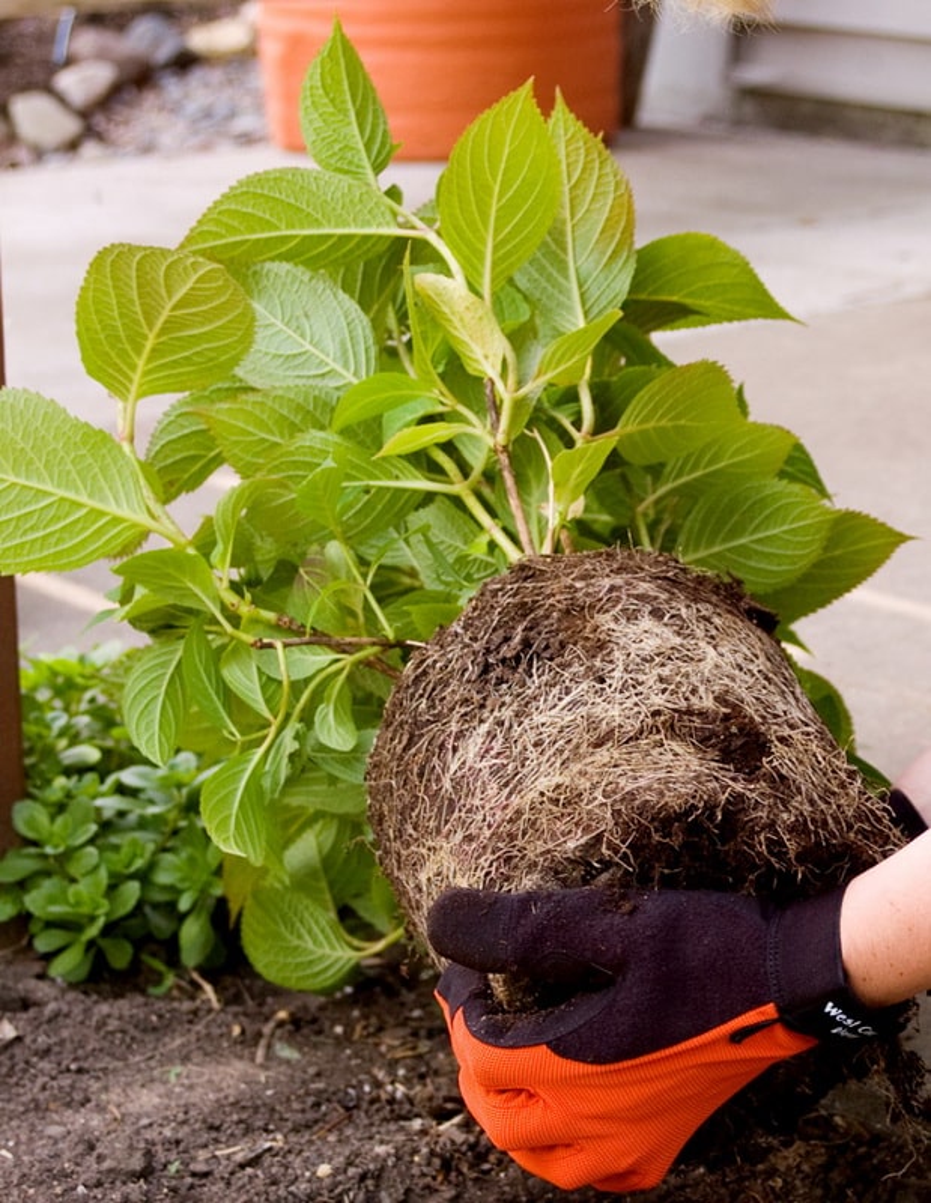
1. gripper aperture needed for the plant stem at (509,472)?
5 millimetres
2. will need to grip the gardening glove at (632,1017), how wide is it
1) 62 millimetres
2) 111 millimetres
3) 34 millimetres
2
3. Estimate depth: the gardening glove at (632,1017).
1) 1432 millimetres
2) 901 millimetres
2
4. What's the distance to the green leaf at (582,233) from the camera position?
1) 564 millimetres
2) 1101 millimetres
2
